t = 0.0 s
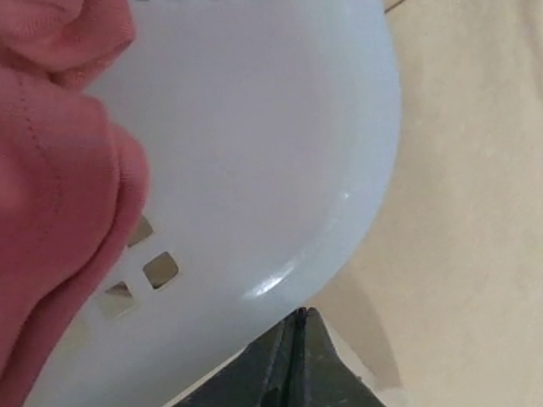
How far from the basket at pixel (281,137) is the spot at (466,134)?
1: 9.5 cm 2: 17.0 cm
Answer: 2
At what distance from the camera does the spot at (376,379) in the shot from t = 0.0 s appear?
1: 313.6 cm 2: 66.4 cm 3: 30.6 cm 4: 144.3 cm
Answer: 3
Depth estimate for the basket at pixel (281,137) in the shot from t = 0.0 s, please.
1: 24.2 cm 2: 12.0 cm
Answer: 2
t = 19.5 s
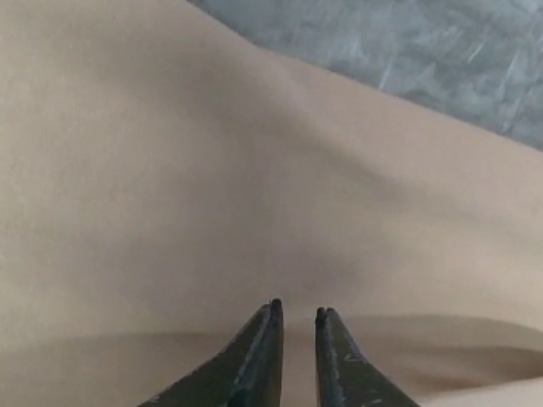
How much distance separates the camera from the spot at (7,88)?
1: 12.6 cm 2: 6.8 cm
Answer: 1
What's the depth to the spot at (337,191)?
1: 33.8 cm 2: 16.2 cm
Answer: 2
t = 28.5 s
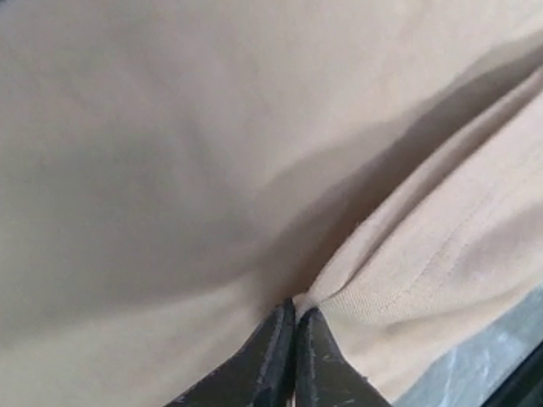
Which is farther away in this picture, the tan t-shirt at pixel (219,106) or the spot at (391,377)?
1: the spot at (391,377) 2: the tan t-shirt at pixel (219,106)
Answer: 1
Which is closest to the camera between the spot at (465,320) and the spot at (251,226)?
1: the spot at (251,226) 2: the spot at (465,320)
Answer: 1
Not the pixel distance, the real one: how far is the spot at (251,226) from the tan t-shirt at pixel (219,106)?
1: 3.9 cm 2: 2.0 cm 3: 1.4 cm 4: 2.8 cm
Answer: 1
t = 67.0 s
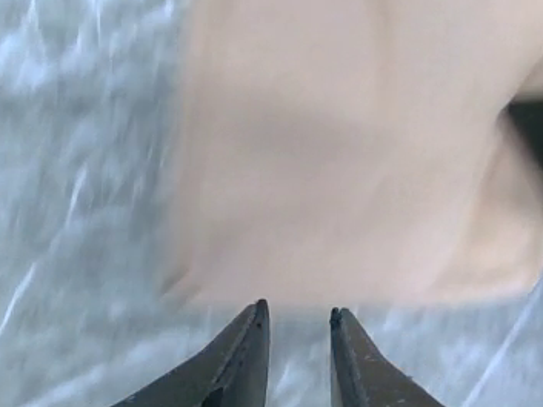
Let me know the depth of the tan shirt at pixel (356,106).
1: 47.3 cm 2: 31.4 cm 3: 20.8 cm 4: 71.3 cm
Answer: 2
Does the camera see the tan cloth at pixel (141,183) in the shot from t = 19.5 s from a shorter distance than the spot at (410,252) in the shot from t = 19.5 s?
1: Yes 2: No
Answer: 1
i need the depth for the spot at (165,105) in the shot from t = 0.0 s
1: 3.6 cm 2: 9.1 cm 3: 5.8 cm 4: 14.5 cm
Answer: 4
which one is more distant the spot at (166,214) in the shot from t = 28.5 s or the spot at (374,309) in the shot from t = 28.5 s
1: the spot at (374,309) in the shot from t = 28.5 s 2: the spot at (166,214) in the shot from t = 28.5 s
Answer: 1
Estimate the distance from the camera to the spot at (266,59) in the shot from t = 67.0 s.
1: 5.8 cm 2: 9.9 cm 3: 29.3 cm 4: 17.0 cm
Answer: 3
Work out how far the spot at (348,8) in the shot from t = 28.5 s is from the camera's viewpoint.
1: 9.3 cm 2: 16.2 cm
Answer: 2
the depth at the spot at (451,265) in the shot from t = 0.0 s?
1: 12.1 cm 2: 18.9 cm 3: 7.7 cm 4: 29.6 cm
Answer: 4
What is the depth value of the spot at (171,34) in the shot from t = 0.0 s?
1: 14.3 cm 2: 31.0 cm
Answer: 1
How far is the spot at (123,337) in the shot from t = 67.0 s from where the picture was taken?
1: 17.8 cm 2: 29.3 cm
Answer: 2
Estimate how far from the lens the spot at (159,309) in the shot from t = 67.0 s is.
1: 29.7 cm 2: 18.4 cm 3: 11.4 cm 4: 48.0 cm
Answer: 1
